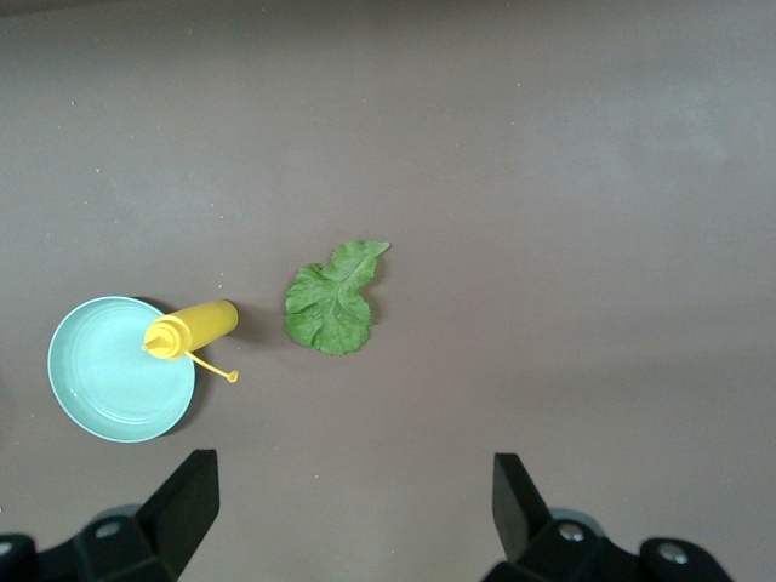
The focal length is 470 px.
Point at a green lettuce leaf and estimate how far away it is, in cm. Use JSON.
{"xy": [327, 312], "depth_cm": 59.9}
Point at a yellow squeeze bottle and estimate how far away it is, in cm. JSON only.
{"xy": [182, 332], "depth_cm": 47.7}
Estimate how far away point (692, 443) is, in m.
0.61
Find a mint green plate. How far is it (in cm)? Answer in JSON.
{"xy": [125, 394], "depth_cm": 63.5}
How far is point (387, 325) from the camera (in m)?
0.61
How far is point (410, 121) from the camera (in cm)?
57.8
